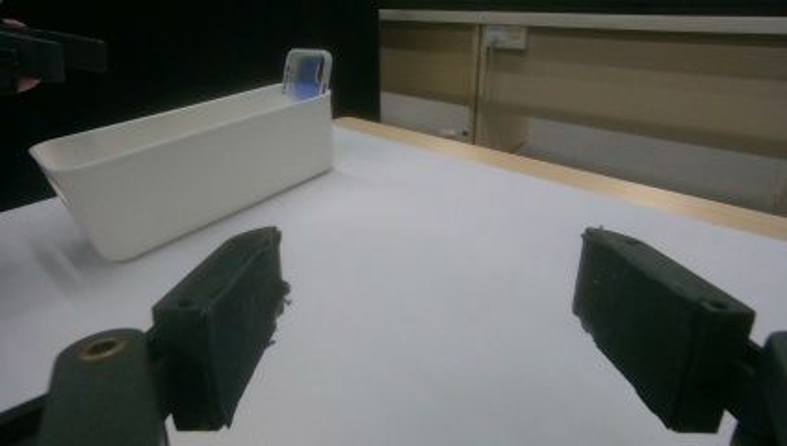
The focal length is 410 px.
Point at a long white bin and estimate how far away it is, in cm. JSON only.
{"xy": [151, 175], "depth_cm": 33.4}
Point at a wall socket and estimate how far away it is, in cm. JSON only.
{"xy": [503, 36], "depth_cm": 164.3}
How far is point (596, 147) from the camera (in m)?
1.71
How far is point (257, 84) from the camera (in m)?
1.12
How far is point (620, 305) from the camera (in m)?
0.08
